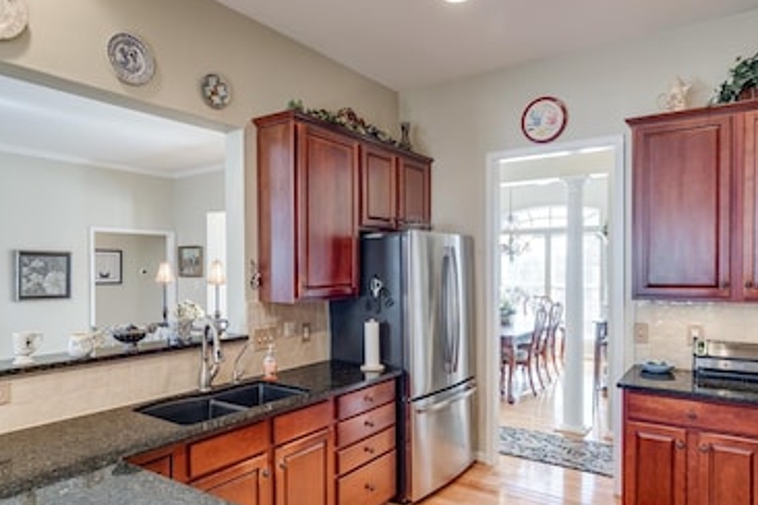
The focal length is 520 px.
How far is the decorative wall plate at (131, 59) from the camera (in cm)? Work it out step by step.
Edges: (131, 33), (131, 87)
Actual span ≈ 25.3 cm
Apparent span = 87 - 33 = 54 px
Depth = focal length * actual span / apparent span = 520 * 25.3 / 54 = 243.6 cm
